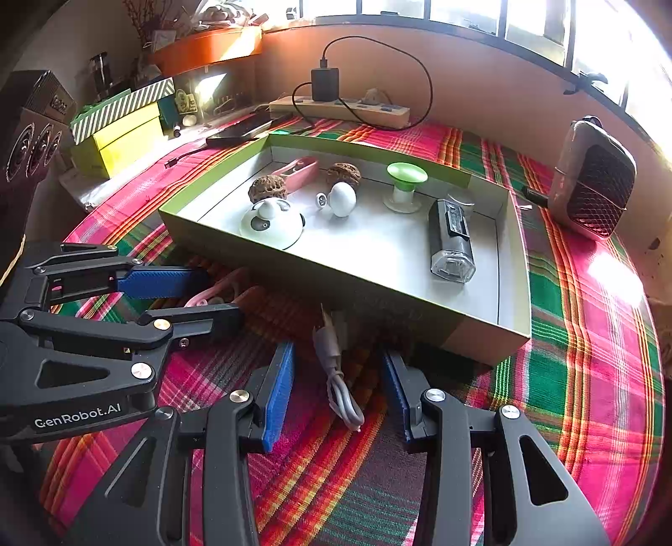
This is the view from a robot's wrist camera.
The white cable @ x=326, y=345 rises 1.6 cm from the tabletop.
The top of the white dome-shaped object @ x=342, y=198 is 2.7 cm above the tabletop.
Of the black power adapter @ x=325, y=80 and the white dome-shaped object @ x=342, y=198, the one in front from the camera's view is the white dome-shaped object.
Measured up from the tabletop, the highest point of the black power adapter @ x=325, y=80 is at 9.4 cm.
